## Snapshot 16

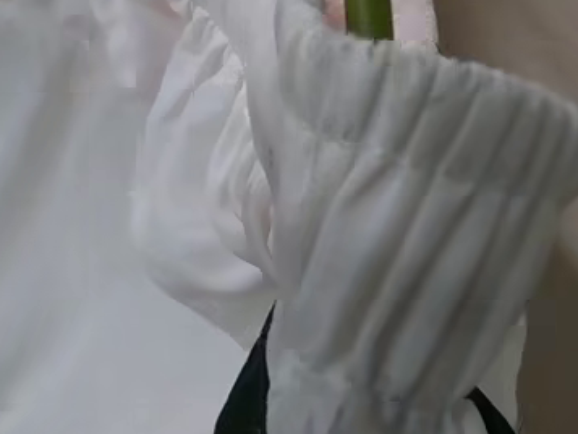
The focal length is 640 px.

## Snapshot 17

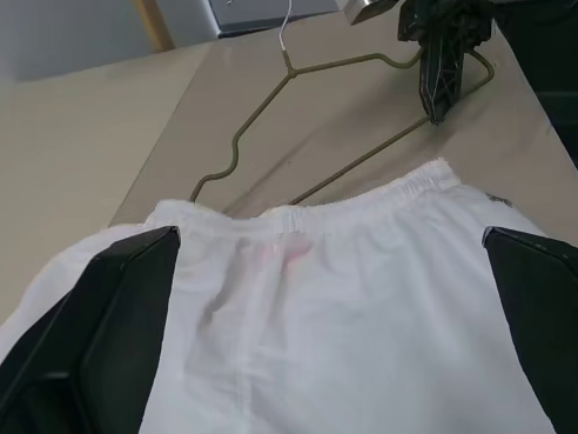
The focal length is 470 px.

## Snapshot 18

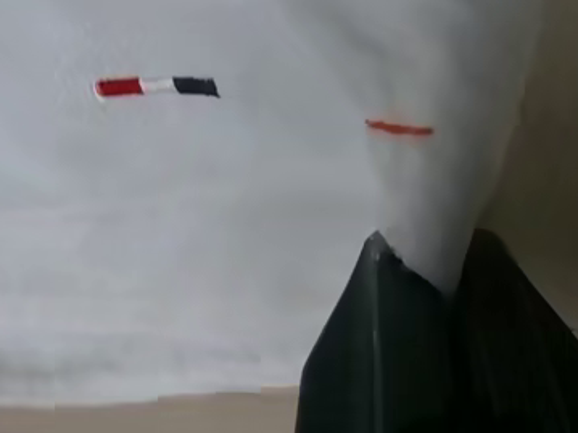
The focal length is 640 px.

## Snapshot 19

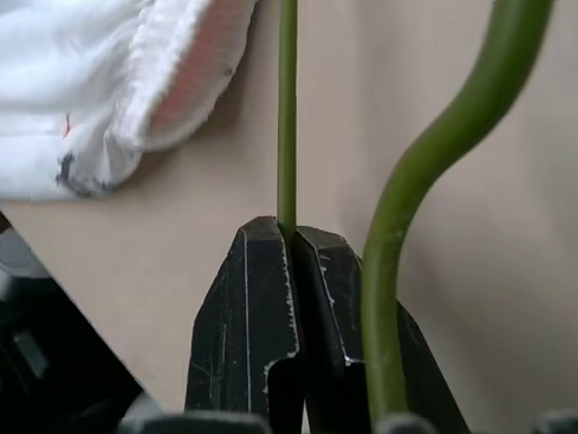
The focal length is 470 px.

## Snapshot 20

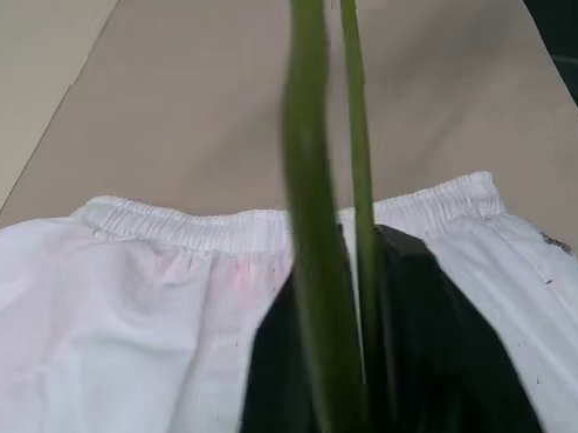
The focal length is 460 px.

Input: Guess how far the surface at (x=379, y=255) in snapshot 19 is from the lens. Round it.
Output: 2 inches
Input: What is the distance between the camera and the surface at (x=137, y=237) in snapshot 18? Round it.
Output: 5 inches
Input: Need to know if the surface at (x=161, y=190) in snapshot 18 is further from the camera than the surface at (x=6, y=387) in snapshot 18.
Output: no
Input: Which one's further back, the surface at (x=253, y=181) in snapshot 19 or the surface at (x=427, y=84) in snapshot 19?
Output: the surface at (x=253, y=181) in snapshot 19
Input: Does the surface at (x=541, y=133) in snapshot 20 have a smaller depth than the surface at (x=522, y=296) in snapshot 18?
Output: no
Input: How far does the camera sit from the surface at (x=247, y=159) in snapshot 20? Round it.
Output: 12 inches
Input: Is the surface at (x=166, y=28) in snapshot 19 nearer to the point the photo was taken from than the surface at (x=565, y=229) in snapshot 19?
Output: no
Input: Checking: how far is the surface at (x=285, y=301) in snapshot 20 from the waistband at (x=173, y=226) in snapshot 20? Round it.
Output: 7 inches
